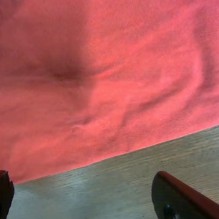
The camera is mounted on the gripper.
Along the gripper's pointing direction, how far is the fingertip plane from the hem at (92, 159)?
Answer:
8.1 cm
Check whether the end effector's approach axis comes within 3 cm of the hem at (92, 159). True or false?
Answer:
false
